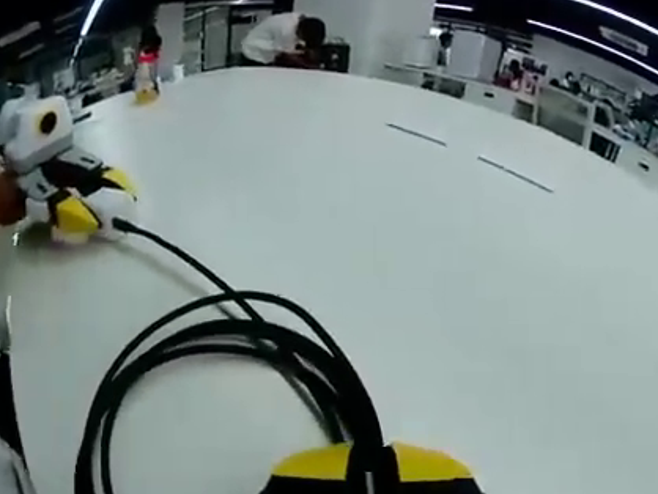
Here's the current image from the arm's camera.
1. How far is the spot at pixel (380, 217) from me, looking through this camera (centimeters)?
28.2 centimeters.
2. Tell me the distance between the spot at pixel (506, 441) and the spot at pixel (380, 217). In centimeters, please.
20.2 centimeters.
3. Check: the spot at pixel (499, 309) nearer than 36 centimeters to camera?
Yes.
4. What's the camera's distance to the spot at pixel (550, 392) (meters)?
0.141 meters.
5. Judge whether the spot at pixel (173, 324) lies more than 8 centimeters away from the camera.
Yes.
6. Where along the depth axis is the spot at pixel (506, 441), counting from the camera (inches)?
4.7 inches.
